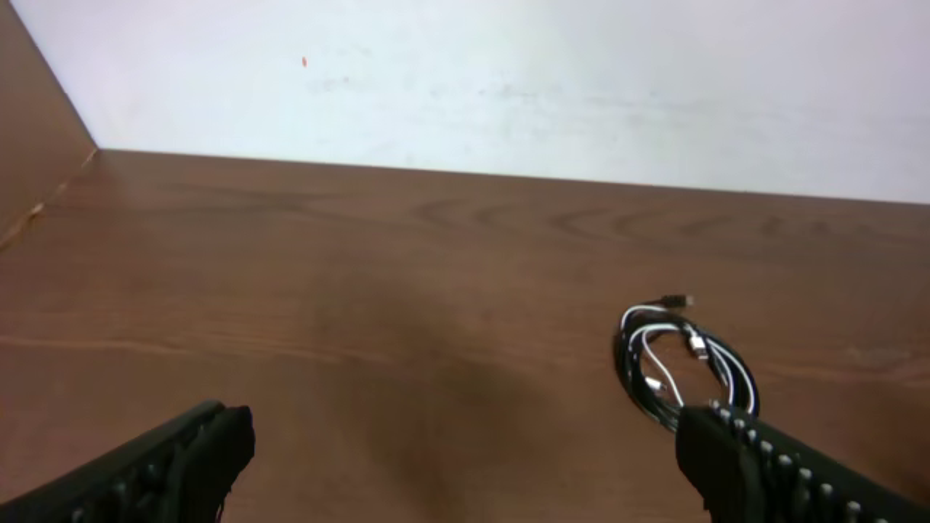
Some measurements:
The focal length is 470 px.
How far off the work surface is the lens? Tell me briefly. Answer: The camera is at 0.473 m.
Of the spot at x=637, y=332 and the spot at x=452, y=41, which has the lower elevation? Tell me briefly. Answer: It's the spot at x=637, y=332.
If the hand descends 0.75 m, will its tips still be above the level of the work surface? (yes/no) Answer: no
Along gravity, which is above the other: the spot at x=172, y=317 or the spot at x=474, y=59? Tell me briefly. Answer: It's the spot at x=474, y=59.
